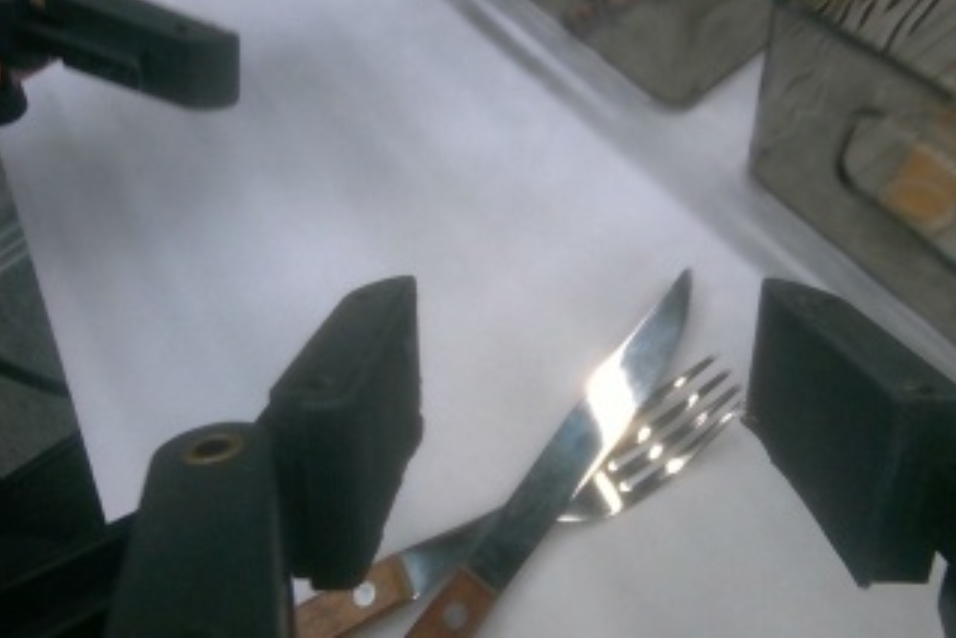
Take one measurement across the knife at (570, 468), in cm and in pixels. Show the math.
True size ≈ 1.4 cm
Edges: (545, 450), (587, 480)
Size in pixels = sqrt((587 - 545)^2 + (480 - 450)^2) = 52 px
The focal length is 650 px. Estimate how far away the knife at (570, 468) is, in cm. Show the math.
Depth = focal length * true size / size in pixels = 650 * 1.4 / 52 = 17.5 cm
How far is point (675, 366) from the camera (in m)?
0.198
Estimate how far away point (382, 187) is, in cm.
24.9
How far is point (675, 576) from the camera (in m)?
0.173
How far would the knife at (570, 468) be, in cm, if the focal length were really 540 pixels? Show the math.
Depth = focal length * true size / size in pixels = 540 * 1.4 / 52 = 14.5 cm
